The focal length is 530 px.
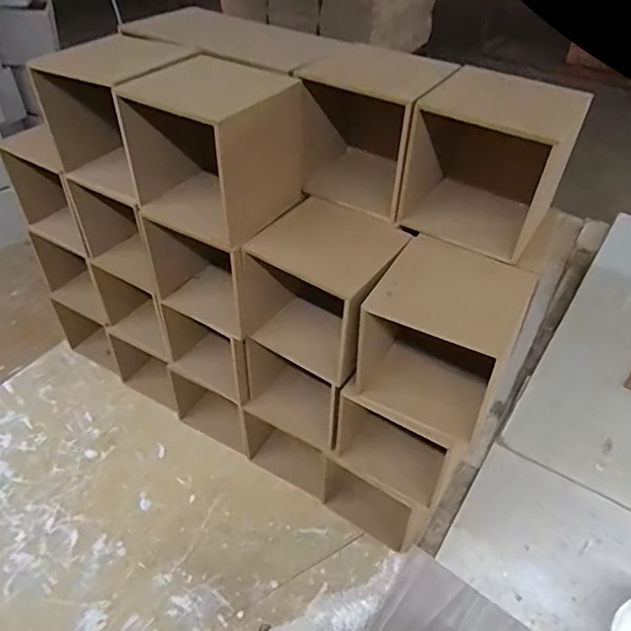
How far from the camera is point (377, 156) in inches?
24.12

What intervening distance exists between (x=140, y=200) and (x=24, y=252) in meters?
0.634

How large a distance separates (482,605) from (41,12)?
1406 mm

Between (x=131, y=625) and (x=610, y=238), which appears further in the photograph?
(x=610, y=238)

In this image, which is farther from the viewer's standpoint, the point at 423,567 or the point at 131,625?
the point at 131,625

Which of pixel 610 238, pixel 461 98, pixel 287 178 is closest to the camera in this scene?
pixel 461 98

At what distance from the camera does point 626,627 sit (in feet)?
1.777

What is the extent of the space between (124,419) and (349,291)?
1.455 feet

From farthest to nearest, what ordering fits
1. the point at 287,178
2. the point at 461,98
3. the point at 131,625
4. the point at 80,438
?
the point at 80,438 > the point at 131,625 > the point at 287,178 > the point at 461,98

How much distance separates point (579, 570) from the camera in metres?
0.598

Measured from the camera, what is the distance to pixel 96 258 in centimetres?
63.0

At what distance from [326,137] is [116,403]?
46.5 cm

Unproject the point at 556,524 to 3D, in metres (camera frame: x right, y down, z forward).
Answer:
(0.285, 0.247, 0.631)

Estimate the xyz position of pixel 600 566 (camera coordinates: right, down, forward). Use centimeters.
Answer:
(32.0, 28.2, 60.0)

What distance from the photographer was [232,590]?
1.878 feet

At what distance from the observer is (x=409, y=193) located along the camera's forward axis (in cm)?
48.2

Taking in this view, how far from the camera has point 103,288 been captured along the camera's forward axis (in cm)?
66.3

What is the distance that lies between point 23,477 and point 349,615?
0.528 meters

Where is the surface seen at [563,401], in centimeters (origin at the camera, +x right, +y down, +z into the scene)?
(35.8, 12.5, 77.3)

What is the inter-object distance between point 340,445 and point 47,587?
1.145 ft

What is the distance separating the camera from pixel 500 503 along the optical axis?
65.2cm

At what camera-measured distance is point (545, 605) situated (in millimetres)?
573

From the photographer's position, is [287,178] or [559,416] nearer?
[287,178]
